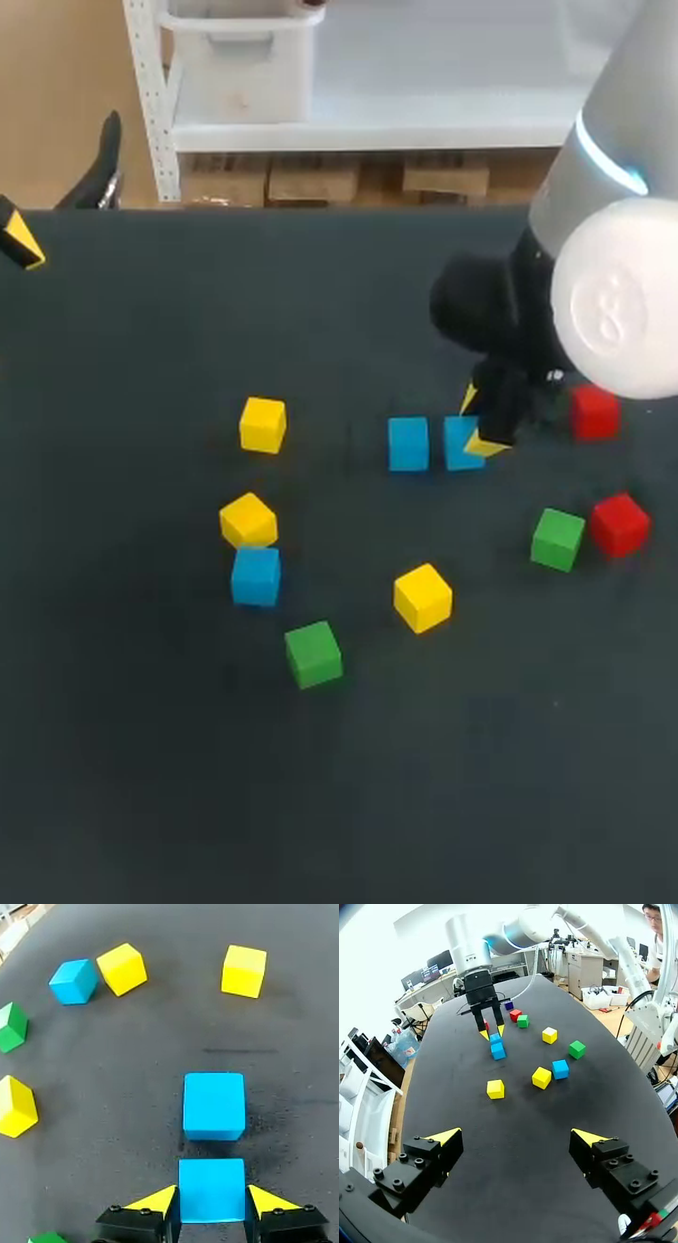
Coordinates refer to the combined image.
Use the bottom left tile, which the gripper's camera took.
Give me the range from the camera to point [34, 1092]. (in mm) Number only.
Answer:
170
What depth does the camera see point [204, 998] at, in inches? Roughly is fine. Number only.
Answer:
7
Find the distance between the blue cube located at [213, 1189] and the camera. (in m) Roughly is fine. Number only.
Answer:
0.09
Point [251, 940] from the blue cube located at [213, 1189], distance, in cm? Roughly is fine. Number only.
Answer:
24
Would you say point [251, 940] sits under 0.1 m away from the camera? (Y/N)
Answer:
N.
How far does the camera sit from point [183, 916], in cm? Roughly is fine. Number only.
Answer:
25
